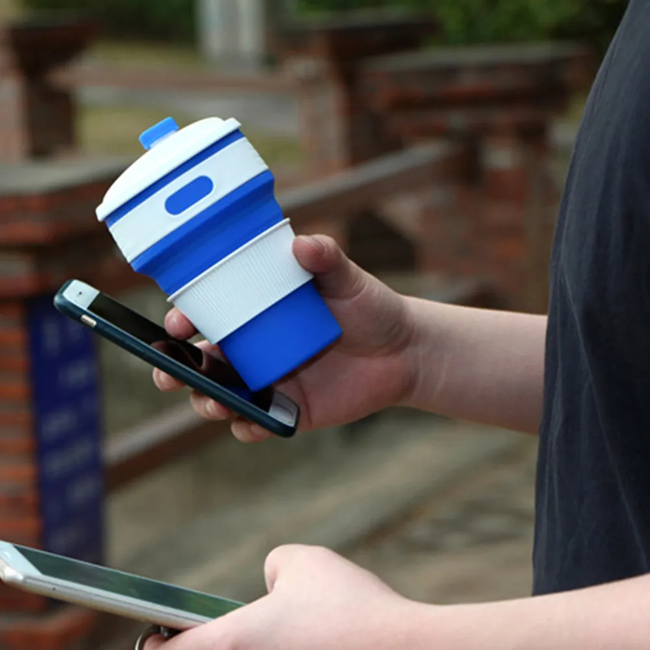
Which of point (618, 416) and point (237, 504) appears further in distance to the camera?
point (237, 504)

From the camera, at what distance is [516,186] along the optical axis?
4859mm

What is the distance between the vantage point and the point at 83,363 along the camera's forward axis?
302cm

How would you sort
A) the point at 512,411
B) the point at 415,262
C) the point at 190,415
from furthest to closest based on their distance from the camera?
the point at 415,262, the point at 190,415, the point at 512,411

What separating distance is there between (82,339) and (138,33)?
1818cm

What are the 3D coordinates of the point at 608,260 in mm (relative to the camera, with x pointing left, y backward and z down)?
(-241, -1009, -54)

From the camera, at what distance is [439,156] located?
4871 millimetres

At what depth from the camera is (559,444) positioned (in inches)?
45.3

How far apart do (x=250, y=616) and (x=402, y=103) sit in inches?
162

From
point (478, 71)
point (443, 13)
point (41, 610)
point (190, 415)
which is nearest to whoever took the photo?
point (41, 610)

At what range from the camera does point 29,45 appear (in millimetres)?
6715

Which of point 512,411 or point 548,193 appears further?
point 548,193

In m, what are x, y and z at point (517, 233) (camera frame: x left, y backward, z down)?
(-0.79, -4.89, -0.38)

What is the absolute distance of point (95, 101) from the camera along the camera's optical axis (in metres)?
13.5

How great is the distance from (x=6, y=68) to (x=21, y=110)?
25 centimetres

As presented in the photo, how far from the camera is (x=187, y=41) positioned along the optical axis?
20281 millimetres

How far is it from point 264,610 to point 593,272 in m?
0.41

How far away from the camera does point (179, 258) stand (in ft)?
4.28

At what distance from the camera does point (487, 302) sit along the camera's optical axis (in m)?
5.03

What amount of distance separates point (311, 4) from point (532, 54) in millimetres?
8834

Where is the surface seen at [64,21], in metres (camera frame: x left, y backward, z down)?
(1.51, -6.88, -1.76)

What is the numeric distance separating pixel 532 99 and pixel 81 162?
2210 mm

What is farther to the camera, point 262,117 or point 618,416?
point 262,117
